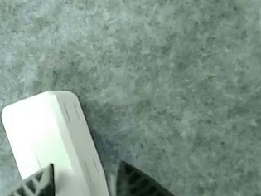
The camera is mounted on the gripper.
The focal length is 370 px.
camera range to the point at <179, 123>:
5.9 inches
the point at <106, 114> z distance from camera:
5.9 inches
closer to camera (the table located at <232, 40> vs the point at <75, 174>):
the point at <75, 174>
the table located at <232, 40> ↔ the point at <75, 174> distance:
3.2 inches
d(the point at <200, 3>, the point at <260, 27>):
1.0 inches
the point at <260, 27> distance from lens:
6.0 inches
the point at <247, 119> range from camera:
5.9 inches
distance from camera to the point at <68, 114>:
5.3 inches
